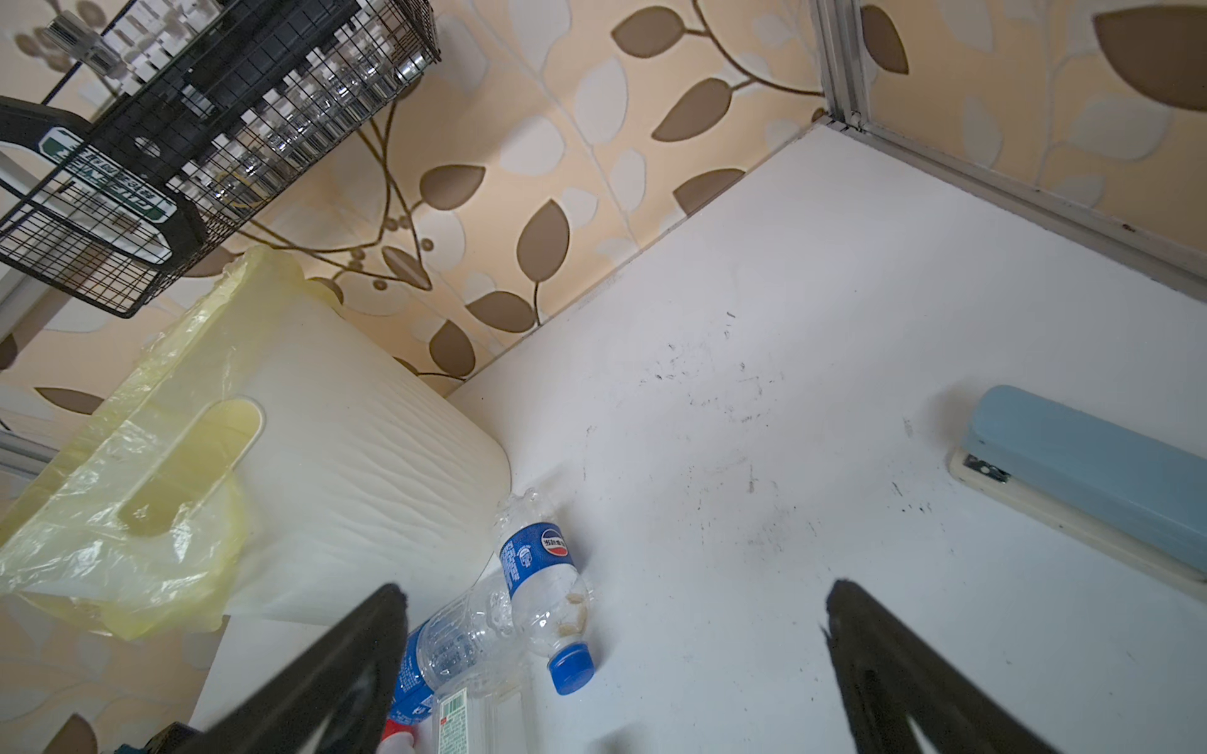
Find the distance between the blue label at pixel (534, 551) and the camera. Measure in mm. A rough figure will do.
About 351 millimetres.
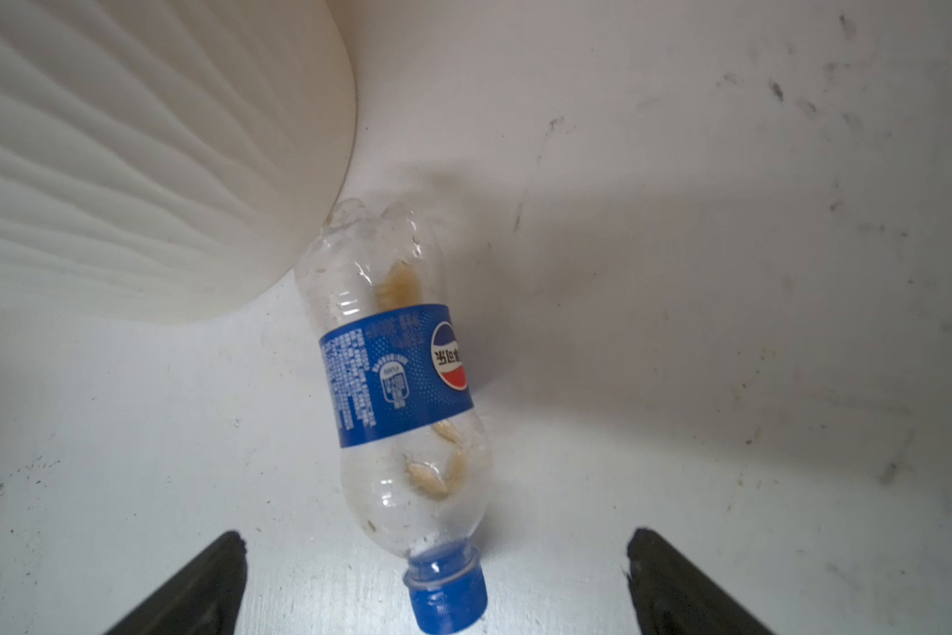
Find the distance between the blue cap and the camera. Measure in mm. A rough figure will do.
About 140 millimetres.
